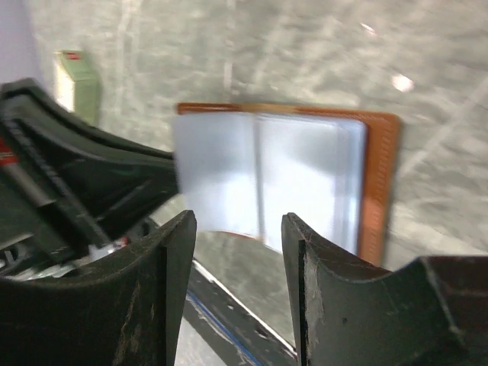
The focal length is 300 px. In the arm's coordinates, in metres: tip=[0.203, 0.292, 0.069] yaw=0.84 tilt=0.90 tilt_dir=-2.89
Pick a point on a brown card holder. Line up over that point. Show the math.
Brown card holder: pixel (383, 125)
Spot straight below the gripper: (301, 186)
Offset right in the picture: about 0.037 m
Offset up in the picture: about 0.043 m
Picture right, in the arm's axes = (cos(yaw), sin(yaw)) = (cos(0.84), sin(0.84)) = (0.667, 0.745)
Picture up, in the arm's axes = (-sin(yaw), cos(yaw)) = (-0.745, 0.667)
Move = offset right * picture right + offset up * picture up = 0.037 * (0.667, 0.745) + 0.043 * (-0.745, 0.667) = (-0.007, 0.056) m
Target = tip + move = (0.203, 0.292) + (-0.007, 0.056) = (0.196, 0.348) m
Distance to move = sqrt((-0.007)^2 + 0.056^2) = 0.056 m
Lined up before the move (within 0.02 m)? 0.056 >= 0.02, so no
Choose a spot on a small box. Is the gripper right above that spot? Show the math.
Small box: pixel (77, 80)
Spot straight below the gripper: (301, 186)
Offset right in the picture: about -0.317 m
Offset up in the picture: about 0.037 m
Picture right, in the arm's axes = (cos(yaw), sin(yaw)) = (cos(0.84), sin(0.84)) = (0.667, 0.745)
Picture up, in the arm's axes = (-sin(yaw), cos(yaw)) = (-0.745, 0.667)
Move = offset right * picture right + offset up * picture up = -0.317 * (0.667, 0.745) + 0.037 * (-0.745, 0.667) = (-0.239, -0.211) m
Target = tip + move = (0.203, 0.292) + (-0.239, -0.211) = (-0.036, 0.081) m
Distance to move = sqrt((-0.239)^2 + (-0.211)^2) = 0.319 m
Lined up (within 0.02 m)? 0.319 >= 0.02, so no
